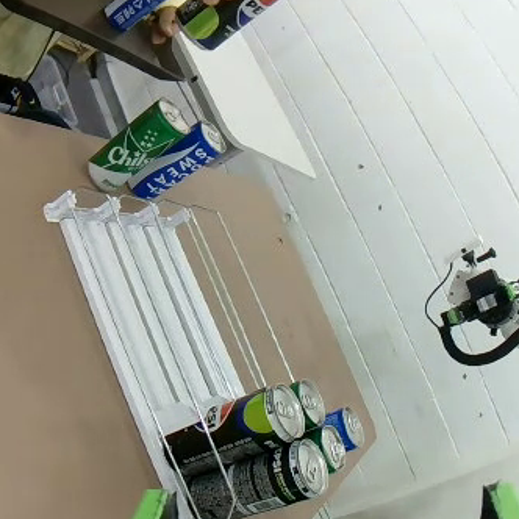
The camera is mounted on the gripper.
Input: If you scatter-plot the objects' pixel coordinates on matplotlib's default y-up axes without inverting them, which of the blue-and-white can at 204,143 or the dark-labelled can at 263,422 is plotted higher?
Output: the dark-labelled can
Input: With columns numbered from the left edge, is the column shift that would bring the rack at 158,329 to the centre negative or positive?
Output: positive
